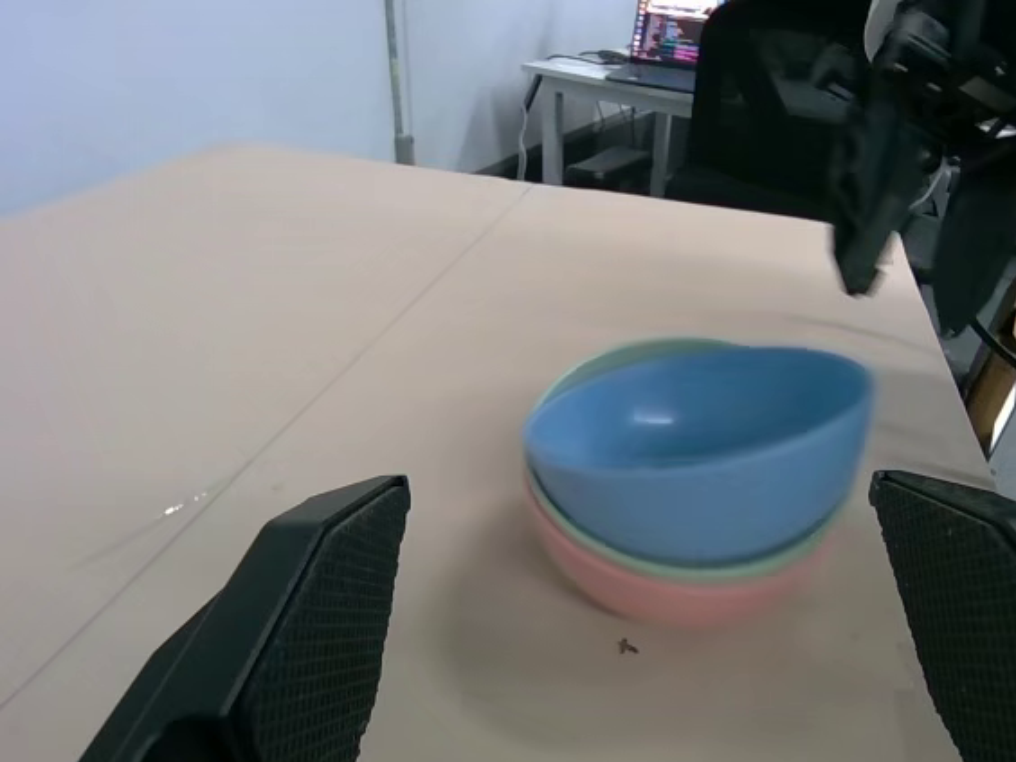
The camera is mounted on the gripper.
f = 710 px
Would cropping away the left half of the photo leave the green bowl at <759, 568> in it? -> yes
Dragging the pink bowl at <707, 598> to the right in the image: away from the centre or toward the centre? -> away from the centre
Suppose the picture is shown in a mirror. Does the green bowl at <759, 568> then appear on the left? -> yes
